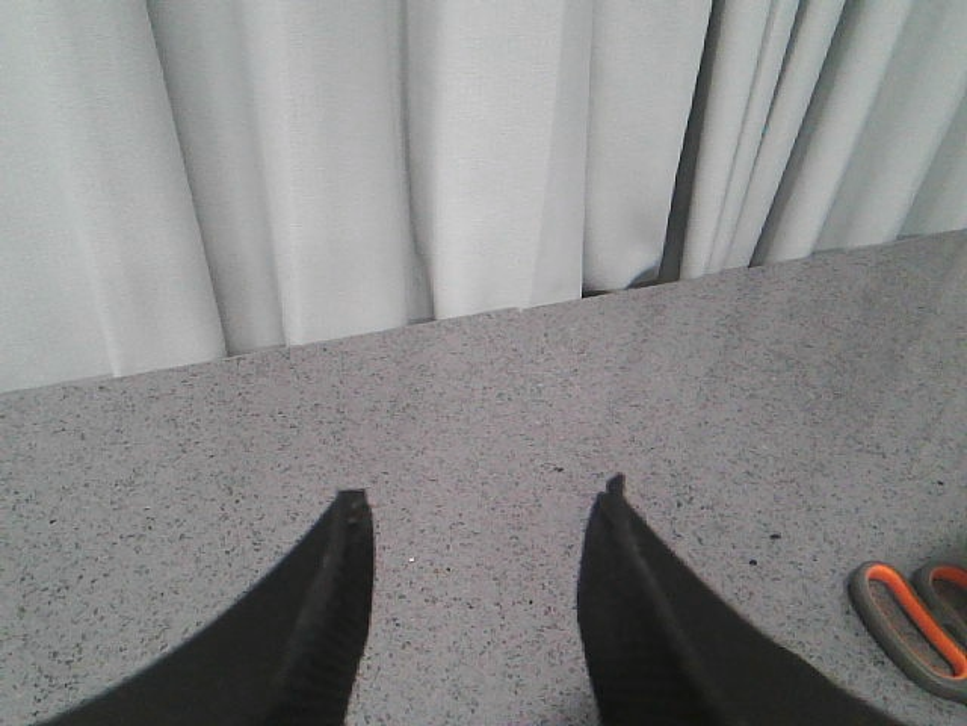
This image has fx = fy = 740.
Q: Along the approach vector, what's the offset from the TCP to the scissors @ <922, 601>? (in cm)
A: 22.4 centimeters or so.
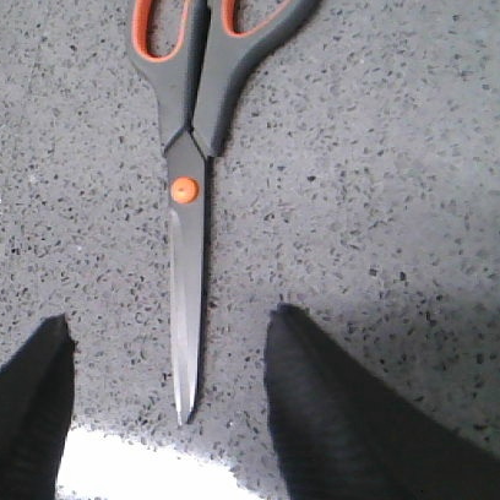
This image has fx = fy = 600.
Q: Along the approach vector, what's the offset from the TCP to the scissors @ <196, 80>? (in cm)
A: 13.8 centimeters or so.
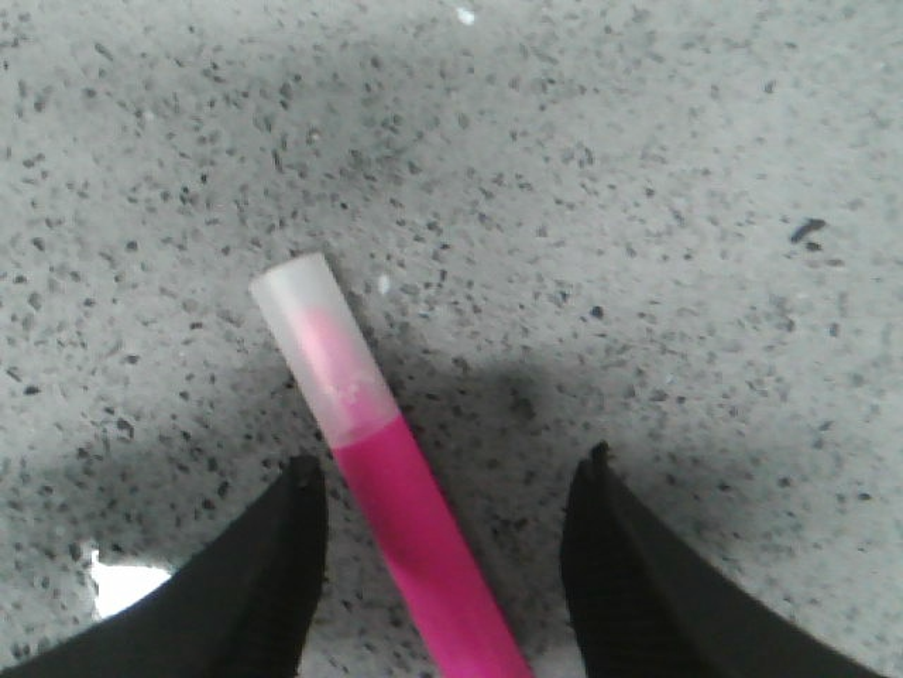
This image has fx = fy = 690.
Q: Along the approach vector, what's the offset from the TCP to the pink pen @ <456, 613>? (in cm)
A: 0.6 centimeters or so.
